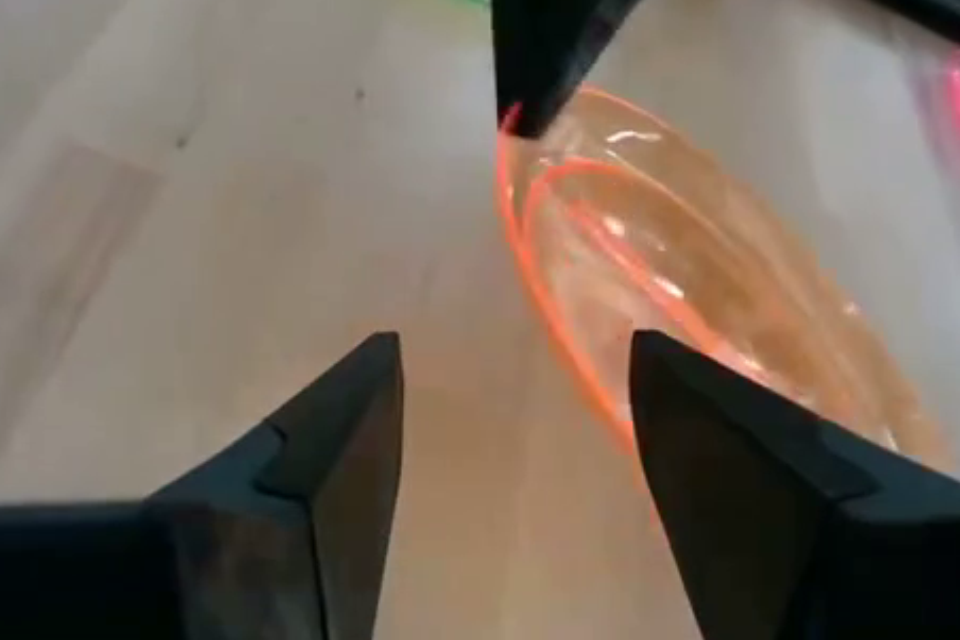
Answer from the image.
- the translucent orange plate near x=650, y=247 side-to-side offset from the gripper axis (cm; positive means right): 7.6
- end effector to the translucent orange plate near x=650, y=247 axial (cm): 18.4
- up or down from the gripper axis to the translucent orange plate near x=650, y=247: down
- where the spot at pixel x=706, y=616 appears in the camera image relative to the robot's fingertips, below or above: below
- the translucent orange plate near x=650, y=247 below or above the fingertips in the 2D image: above
